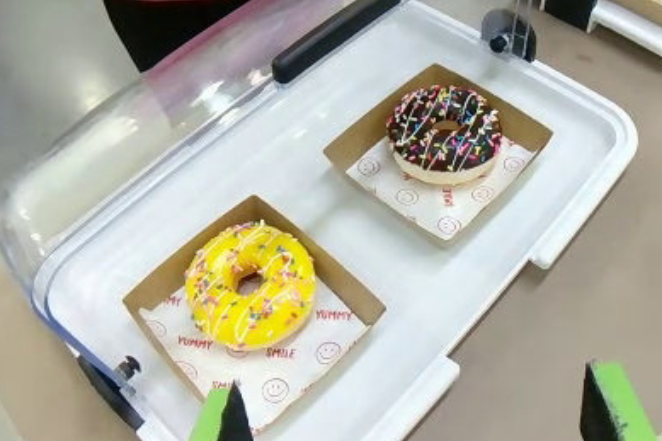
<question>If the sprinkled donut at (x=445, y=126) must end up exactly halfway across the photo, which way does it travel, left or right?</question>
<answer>Left</answer>
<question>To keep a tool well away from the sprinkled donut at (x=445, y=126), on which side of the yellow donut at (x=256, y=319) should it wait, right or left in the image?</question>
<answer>Left</answer>
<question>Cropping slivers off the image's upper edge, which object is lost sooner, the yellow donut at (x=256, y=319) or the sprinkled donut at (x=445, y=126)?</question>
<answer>The sprinkled donut</answer>
